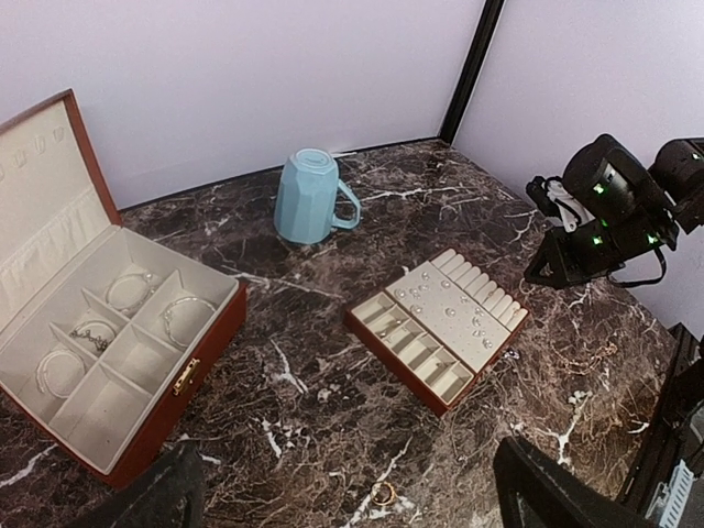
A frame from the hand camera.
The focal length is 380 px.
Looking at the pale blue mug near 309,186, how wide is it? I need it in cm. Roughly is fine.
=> I'd say 10 centimetres.
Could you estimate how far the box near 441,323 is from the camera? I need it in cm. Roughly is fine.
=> 43 centimetres.
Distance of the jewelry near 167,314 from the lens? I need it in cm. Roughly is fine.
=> Estimated at 38 centimetres.
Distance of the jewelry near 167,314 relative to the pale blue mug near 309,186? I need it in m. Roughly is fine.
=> Around 0.22 metres, point to point.
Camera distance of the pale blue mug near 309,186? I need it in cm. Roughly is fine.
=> I'd estimate 45 centimetres.
